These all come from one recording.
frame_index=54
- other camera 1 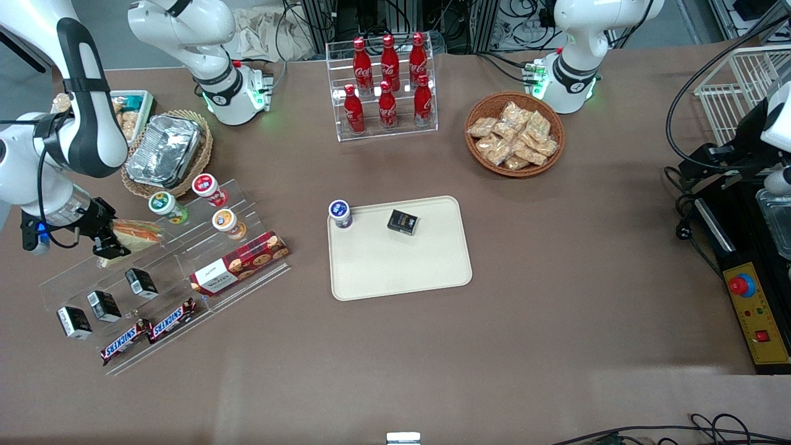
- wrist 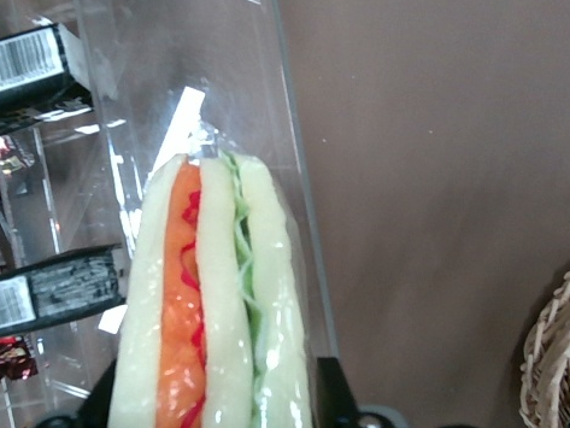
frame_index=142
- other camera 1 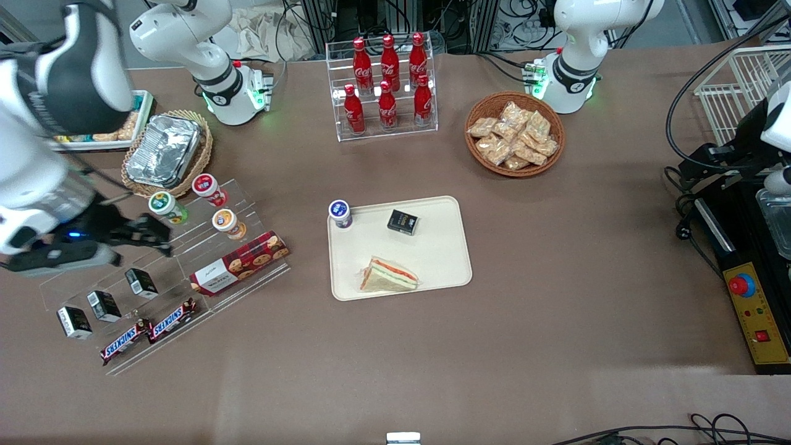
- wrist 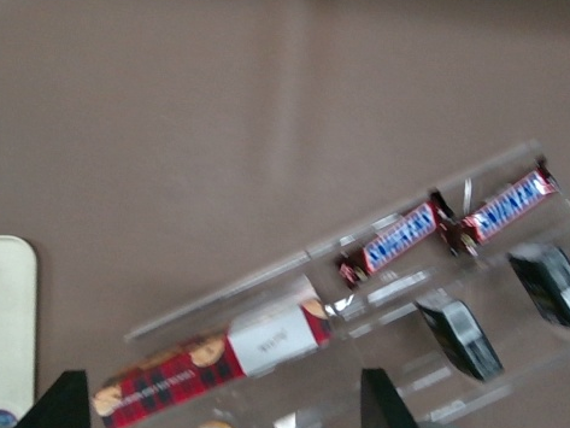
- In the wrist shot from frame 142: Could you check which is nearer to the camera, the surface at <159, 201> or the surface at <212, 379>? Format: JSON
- {"answer": "surface at <212, 379>"}
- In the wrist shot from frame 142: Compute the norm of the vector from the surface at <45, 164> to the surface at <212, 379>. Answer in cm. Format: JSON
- {"answer_cm": 33.2}
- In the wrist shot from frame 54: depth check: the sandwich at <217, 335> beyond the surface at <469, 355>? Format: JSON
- {"answer": false}
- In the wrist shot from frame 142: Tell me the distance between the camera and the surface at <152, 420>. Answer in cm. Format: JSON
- {"answer_cm": 53.3}
